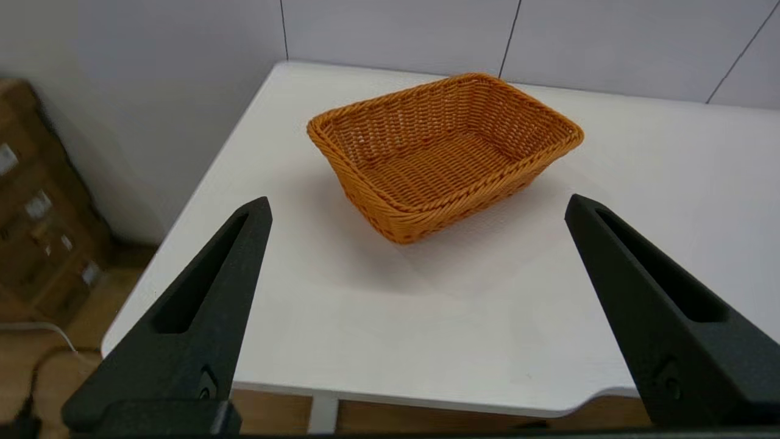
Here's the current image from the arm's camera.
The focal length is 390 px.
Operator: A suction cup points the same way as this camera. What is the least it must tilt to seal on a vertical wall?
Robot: 45°
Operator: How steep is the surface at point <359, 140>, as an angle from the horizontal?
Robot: 76°
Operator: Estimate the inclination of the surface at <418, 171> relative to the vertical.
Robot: 88°
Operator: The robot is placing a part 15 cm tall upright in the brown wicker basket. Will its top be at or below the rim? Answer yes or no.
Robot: No
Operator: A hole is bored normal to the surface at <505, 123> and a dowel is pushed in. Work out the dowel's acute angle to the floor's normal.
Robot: 79°
